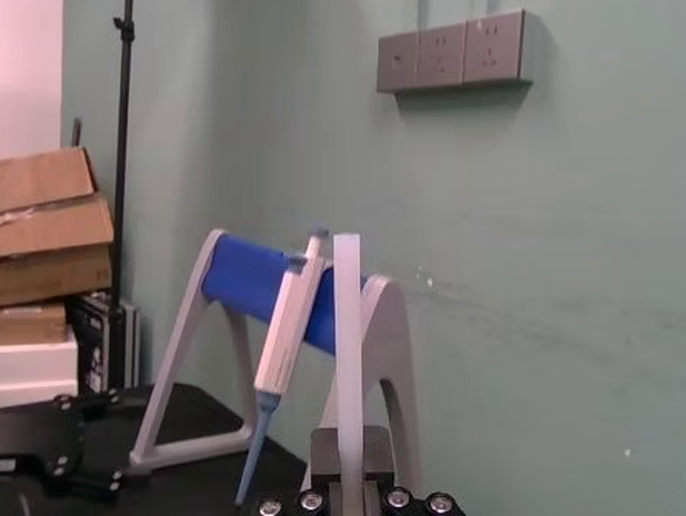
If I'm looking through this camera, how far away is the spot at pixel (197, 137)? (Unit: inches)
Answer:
I'd estimate 58.8 in.
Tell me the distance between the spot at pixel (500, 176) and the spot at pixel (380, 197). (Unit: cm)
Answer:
~23.3 cm
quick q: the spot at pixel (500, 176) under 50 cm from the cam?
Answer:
no
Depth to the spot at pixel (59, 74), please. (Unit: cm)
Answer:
It's 241.9 cm away.
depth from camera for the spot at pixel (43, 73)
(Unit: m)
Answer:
The camera is 2.386 m from the spot at pixel (43, 73).
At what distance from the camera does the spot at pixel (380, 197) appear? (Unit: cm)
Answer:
I'd estimate 100.6 cm.
